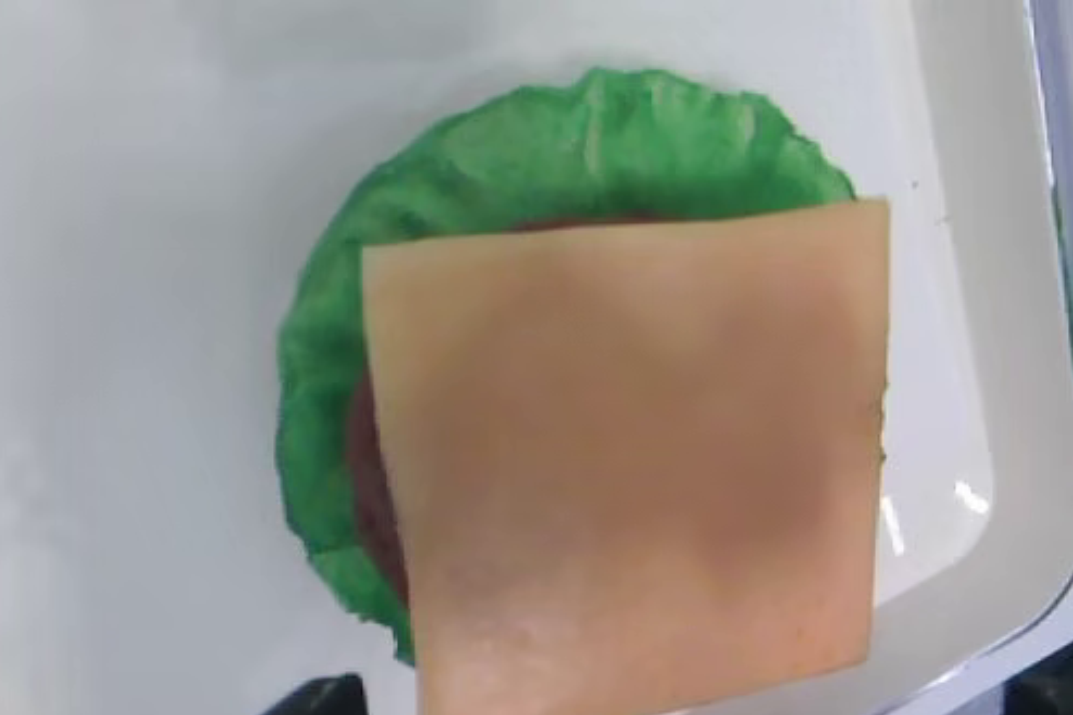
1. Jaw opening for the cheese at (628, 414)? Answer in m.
Roughly 0.08 m
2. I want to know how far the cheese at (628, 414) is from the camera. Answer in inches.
Roughly 7 in
